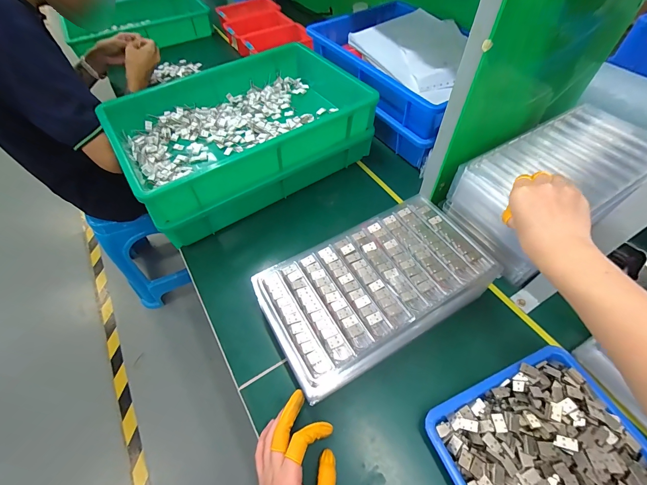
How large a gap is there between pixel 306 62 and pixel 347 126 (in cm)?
23.5

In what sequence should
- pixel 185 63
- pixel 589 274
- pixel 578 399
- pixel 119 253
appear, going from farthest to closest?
1. pixel 119 253
2. pixel 185 63
3. pixel 578 399
4. pixel 589 274

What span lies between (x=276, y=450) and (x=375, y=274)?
233mm

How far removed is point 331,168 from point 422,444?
0.47 meters

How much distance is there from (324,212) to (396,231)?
173mm

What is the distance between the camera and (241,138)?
59.7cm

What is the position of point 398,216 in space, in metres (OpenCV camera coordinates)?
(0.114, -0.040, 0.467)

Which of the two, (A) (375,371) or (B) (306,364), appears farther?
(A) (375,371)

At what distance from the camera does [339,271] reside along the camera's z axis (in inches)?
16.38

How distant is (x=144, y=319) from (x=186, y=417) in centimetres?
42.9

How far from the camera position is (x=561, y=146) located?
477mm

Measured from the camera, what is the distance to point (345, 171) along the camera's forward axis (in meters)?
0.63

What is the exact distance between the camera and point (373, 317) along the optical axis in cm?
37.7

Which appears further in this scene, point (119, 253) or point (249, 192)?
point (119, 253)

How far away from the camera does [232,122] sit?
2.029ft

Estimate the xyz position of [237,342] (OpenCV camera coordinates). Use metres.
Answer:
(-0.127, 0.148, 0.454)

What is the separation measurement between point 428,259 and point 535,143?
26.6cm

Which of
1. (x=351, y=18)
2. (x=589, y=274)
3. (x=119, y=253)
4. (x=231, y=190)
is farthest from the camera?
(x=119, y=253)

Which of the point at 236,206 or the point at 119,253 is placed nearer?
the point at 236,206

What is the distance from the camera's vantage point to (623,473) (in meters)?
0.32

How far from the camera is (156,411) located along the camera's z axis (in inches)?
42.96

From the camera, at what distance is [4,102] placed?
63.8cm

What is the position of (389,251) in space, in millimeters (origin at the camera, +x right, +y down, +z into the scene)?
(93, 13, 430)
